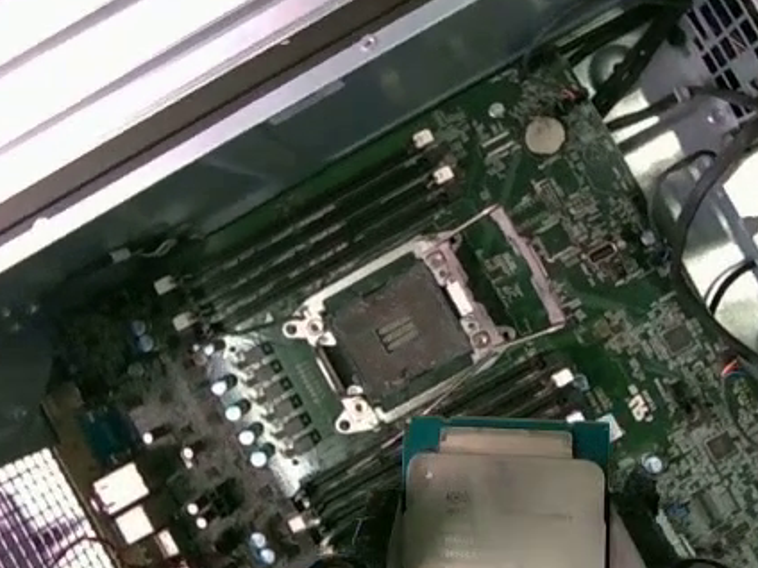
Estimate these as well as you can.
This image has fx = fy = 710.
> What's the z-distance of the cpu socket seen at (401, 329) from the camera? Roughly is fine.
~36 centimetres
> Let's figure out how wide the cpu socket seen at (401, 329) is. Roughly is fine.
~8 centimetres
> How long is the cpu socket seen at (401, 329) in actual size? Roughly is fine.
~12 centimetres
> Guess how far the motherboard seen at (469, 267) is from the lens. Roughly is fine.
~36 centimetres
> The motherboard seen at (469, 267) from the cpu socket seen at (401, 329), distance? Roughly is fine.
~5 centimetres
